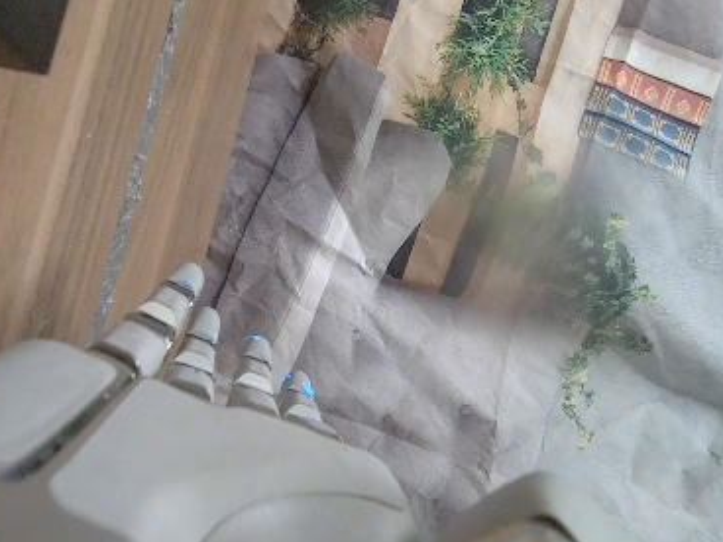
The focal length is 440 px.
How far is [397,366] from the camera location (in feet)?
1.773

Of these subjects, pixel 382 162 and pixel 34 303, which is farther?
pixel 382 162

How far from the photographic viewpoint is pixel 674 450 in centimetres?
60.0

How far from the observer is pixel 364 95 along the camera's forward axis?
54.2cm

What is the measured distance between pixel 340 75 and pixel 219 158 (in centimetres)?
18.4

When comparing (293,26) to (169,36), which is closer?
(169,36)

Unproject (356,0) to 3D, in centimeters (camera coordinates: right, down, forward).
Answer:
(-1.1, -29.7, 55.2)

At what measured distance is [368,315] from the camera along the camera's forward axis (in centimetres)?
54.2

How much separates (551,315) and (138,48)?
523 mm

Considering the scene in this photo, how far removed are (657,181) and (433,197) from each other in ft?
0.893

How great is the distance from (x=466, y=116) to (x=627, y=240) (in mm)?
236

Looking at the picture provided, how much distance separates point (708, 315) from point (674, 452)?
0.529 feet

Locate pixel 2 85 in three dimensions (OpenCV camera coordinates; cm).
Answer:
(-11.6, -5.6, 13.0)

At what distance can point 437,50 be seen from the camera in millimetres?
560

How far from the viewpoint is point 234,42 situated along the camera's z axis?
42.2cm

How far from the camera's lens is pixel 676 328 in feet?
1.891

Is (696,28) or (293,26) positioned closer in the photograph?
(293,26)

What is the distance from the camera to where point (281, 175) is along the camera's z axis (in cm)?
54.7

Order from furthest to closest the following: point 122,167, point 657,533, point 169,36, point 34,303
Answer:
point 657,533, point 169,36, point 122,167, point 34,303

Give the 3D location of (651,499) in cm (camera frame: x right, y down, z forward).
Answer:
(34.9, 26.2, 58.4)

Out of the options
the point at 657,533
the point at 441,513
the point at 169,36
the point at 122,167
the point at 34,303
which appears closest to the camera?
the point at 34,303

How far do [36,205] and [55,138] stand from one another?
0.026 m

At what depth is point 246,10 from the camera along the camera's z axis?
0.440m
